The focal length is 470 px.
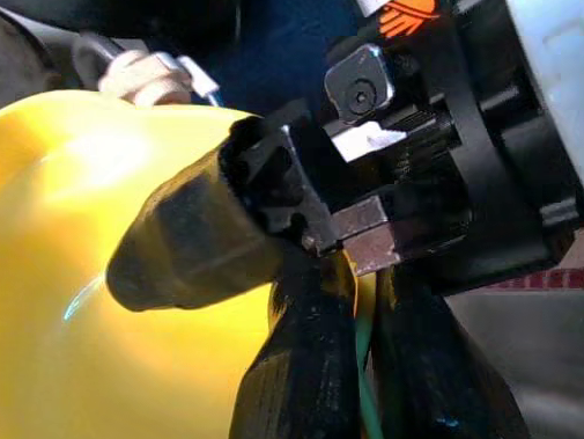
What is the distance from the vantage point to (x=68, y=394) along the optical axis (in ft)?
0.47

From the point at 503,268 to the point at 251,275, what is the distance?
0.151ft

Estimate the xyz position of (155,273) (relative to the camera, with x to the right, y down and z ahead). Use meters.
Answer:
(-0.034, 0.014, 0.119)

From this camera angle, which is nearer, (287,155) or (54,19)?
(287,155)

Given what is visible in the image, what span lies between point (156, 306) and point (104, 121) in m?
0.06

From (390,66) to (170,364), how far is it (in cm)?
11.1

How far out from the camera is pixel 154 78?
34.3 cm

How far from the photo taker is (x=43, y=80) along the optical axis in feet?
1.36

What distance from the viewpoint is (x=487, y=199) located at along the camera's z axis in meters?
0.07

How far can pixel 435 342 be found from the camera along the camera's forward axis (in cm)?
6.3

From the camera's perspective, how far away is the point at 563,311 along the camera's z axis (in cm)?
36.5

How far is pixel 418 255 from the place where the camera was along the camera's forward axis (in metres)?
0.07

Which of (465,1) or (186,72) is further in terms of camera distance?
(186,72)

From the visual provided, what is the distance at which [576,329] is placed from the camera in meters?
0.36

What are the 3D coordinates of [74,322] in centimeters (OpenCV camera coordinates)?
(-6.9, 3.3, 15.1)

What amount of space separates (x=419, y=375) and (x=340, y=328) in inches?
0.51

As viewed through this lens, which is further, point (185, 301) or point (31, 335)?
point (31, 335)

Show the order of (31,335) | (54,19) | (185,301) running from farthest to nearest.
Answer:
(54,19), (31,335), (185,301)

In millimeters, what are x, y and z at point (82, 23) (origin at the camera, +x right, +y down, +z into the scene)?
(-183, -171, 427)

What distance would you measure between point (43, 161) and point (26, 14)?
1.106 feet

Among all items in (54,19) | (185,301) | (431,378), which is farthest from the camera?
(54,19)

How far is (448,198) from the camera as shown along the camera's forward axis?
7.2 centimetres

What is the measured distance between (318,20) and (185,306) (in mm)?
520
